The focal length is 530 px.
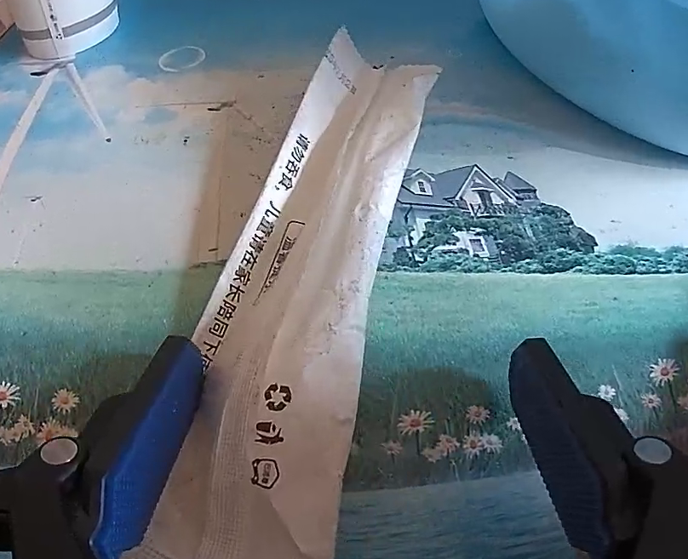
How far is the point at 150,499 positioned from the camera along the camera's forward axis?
8.4 cm

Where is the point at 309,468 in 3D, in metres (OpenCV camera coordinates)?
(-0.008, 0.043, 0.114)

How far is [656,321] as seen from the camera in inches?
5.46

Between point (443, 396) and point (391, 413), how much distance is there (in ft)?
0.045

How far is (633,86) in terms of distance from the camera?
6.16 inches

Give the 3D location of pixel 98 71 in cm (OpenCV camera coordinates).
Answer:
(-11.0, -8.9, 20.1)

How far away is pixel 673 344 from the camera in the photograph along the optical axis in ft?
0.441

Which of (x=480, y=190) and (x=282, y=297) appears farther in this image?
(x=480, y=190)

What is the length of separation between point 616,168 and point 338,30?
13.8 centimetres

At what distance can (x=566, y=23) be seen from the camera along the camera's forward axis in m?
0.159

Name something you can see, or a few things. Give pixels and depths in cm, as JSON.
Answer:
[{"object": "sachet", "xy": [323, 277], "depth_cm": 13.8}]

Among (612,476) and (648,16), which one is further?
(648,16)

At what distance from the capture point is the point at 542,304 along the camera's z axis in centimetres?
14.2

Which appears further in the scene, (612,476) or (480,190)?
(480,190)

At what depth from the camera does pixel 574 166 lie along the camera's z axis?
0.176m

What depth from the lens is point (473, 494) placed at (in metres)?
0.111

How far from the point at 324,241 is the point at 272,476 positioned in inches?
2.55

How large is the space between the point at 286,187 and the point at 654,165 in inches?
5.71
